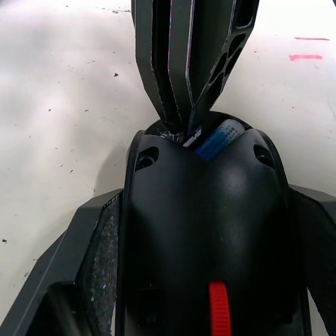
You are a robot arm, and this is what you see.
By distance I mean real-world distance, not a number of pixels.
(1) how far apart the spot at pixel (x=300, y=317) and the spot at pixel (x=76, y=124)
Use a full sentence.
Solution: Between the spot at pixel (x=300, y=317) and the spot at pixel (x=76, y=124), the distance is 4.8 inches.
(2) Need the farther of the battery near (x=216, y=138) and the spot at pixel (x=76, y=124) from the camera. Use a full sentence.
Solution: Between the battery near (x=216, y=138) and the spot at pixel (x=76, y=124), the more distant from the lens is the spot at pixel (x=76, y=124).
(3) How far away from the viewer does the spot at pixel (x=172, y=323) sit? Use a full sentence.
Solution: The range from the camera to the spot at pixel (x=172, y=323) is 2.8 inches.
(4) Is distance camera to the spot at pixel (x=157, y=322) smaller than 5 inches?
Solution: Yes
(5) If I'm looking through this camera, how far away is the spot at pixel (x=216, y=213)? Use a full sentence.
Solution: The range from the camera to the spot at pixel (x=216, y=213) is 3.5 inches.
